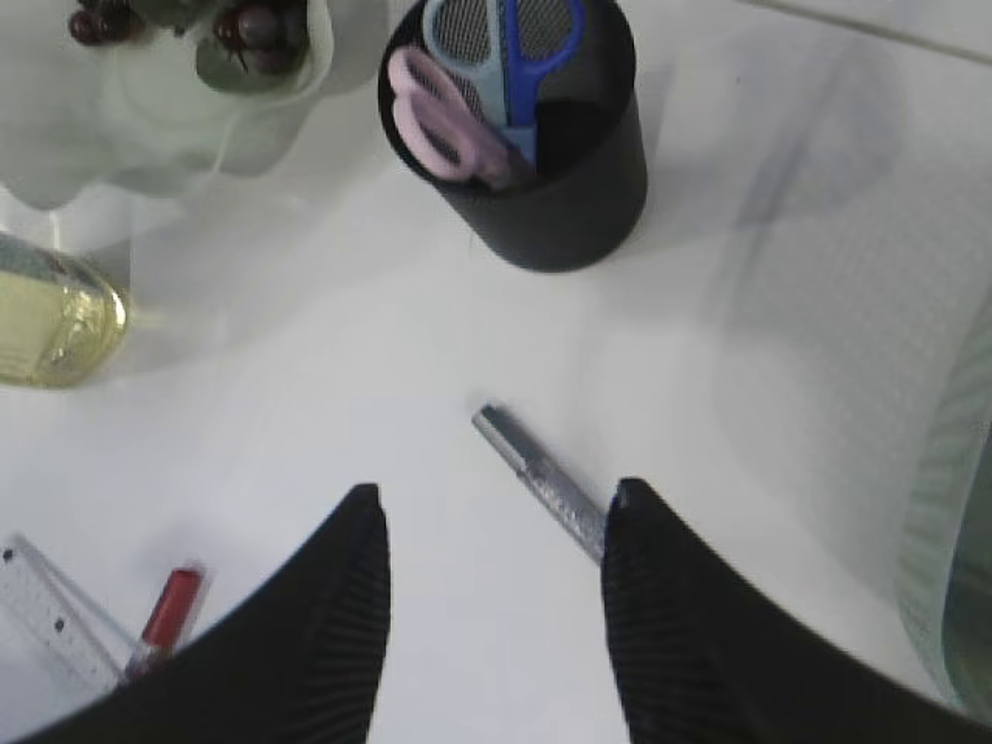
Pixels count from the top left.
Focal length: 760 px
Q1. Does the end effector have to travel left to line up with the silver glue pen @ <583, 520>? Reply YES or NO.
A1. NO

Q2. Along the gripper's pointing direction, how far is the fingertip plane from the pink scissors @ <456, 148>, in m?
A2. about 0.150 meters

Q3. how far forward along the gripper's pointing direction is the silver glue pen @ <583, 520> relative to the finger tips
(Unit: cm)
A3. about 14.7 centimeters

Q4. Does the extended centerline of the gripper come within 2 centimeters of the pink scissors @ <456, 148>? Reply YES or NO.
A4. NO

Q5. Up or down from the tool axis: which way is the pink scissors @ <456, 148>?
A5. up

